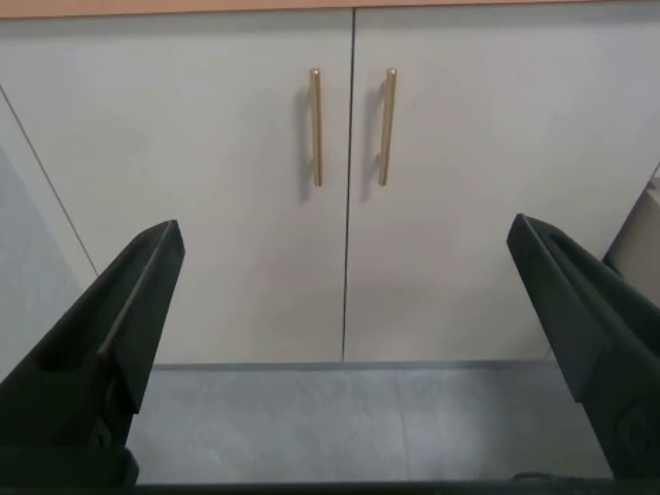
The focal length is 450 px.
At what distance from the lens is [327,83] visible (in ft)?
1.57

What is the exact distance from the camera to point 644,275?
0.64 metres

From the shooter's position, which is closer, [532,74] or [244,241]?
[532,74]

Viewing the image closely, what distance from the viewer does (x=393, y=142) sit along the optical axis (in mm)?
536

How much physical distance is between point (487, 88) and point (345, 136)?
164 millimetres

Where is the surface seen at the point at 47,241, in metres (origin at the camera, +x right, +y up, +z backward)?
(-0.404, 0.009, -0.618)

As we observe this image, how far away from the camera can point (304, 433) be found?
0.89 meters

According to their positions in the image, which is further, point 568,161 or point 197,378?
point 197,378

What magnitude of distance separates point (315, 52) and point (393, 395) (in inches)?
28.84

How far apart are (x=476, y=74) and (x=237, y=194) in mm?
315

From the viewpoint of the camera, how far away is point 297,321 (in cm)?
77.8

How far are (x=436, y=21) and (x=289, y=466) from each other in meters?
0.77

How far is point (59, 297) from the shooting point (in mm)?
653

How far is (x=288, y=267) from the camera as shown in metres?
0.68

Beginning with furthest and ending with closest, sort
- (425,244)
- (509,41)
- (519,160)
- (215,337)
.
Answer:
1. (215,337)
2. (425,244)
3. (519,160)
4. (509,41)

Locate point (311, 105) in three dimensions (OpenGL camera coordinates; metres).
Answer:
(-0.021, 0.152, -0.476)

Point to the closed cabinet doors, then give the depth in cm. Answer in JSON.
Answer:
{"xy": [220, 206], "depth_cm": 59.1}

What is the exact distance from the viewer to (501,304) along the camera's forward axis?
77.3 centimetres
